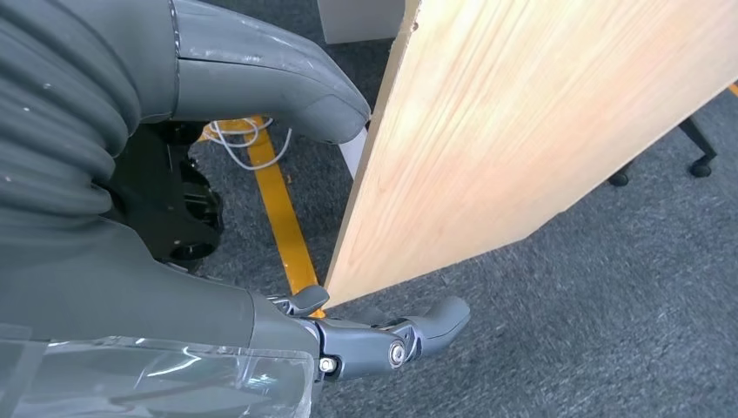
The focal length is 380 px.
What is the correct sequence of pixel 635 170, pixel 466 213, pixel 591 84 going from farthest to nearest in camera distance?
pixel 635 170 → pixel 466 213 → pixel 591 84

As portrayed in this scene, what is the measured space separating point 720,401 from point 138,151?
127.0 cm

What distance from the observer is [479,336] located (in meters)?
0.83

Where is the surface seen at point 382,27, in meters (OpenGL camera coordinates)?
(0.049, 0.614, -1.227)

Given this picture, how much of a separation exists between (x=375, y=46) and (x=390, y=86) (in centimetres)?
107.5

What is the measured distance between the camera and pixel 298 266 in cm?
83.3

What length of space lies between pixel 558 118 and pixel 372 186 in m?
0.22

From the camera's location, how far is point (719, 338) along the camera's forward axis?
37.80 inches

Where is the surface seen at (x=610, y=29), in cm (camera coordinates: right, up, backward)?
(19.7, 15.0, -30.1)

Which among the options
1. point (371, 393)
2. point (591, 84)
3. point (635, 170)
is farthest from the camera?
point (635, 170)

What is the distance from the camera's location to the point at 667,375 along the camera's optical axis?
881mm

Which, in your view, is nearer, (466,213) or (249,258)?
(466,213)

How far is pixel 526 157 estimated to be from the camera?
475 millimetres

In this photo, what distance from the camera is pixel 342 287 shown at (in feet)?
2.29

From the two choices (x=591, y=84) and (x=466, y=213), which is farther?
(x=466, y=213)

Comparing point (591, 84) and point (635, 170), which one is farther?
point (635, 170)

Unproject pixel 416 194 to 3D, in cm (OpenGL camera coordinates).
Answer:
(5.8, 2.3, -44.4)

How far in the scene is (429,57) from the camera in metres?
0.25

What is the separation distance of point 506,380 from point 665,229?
0.73 m

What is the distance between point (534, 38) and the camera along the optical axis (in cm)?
27.4

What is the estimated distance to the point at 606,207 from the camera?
3.608 feet

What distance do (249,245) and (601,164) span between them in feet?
2.32

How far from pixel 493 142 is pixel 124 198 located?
348mm
